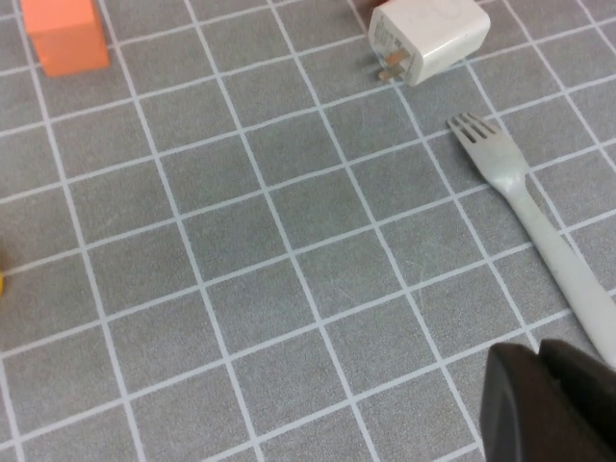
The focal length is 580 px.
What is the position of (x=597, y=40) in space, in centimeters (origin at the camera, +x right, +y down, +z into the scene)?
(19.0, -12.9, 38.0)

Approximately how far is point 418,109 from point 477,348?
0.145 metres

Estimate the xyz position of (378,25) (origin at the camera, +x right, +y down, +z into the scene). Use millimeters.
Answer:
(45, -129, 351)

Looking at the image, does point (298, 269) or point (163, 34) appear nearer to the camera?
point (298, 269)

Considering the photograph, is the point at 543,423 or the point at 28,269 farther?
the point at 28,269

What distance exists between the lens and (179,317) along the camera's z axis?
289 millimetres

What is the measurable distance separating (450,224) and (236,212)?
0.387 ft

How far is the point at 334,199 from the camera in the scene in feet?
1.054

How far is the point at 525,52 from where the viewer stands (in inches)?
14.64

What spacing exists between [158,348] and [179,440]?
0.144 ft

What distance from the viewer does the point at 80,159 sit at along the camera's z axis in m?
0.319

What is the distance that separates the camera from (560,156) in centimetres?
34.3

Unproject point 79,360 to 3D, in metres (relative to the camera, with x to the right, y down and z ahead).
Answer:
(-0.107, 0.057, 0.278)

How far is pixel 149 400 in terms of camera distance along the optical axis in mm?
273

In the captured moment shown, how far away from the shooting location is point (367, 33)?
1.210 ft

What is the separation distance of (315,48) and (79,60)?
0.453ft

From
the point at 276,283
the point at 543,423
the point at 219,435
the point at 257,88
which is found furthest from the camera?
the point at 257,88

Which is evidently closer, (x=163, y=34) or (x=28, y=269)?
(x=28, y=269)

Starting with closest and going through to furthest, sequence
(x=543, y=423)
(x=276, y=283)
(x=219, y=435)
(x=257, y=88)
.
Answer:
(x=543, y=423), (x=219, y=435), (x=276, y=283), (x=257, y=88)

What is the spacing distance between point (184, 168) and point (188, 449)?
0.146 meters

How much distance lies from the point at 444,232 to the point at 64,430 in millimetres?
213

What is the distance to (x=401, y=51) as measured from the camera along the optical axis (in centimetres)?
34.3

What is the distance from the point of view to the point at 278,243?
0.309 metres
